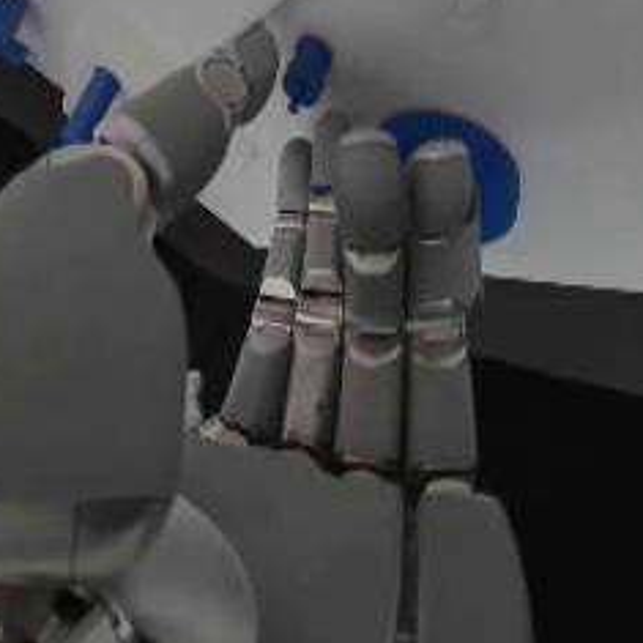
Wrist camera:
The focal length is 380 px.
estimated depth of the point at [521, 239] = 15.8 cm.
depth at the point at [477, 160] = 11.7 cm.
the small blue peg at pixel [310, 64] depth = 10.2 cm.
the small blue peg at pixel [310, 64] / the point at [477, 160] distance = 6.0 cm.
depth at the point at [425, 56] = 9.6 cm.
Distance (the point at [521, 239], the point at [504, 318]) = 11.4 cm.
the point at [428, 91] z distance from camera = 10.7 cm.
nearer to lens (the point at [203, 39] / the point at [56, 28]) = The point at [203, 39].
